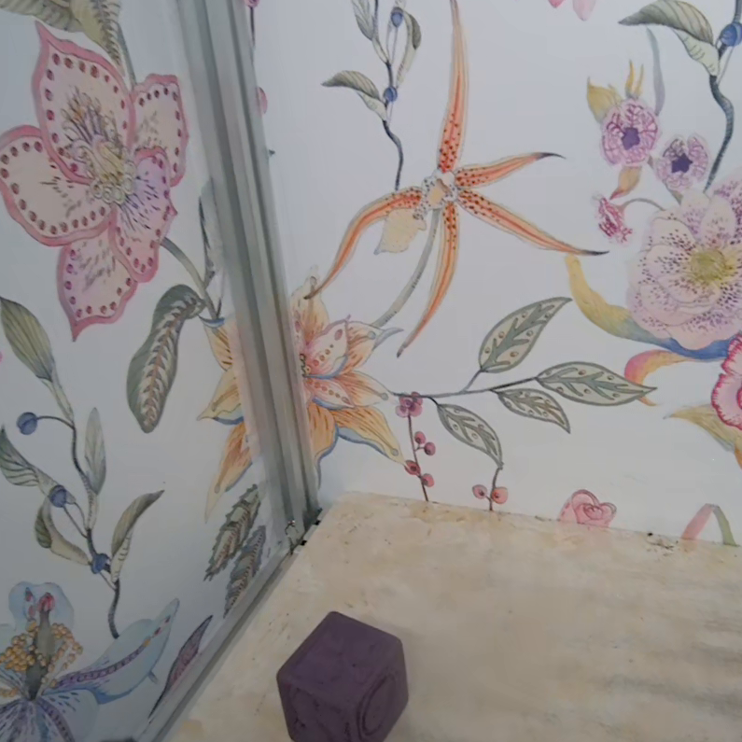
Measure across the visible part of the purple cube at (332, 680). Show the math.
Actual span ≈ 7.4 cm
Edge pixels: (291, 655), (395, 720)
Apparent span = sqrt((395 - 291)^2 + (720 - 655)^2) = 123 px
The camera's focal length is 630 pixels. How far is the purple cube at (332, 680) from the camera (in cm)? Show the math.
Depth = focal length * actual span / apparent span = 630 * 7.4 / 123 = 37.9 cm
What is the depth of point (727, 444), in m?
0.49
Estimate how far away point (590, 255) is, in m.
0.46
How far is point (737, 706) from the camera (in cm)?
39.8
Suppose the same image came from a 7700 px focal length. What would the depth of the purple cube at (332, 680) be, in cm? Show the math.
Depth = focal length * actual span / apparent span = 7700 * 7.4 / 123 = 463.3 cm
